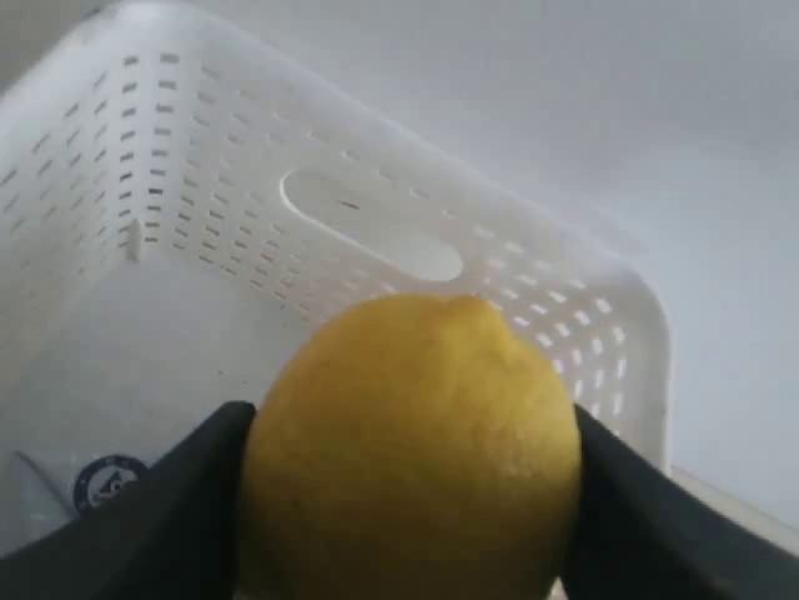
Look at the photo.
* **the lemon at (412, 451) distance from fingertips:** 0.042 m.
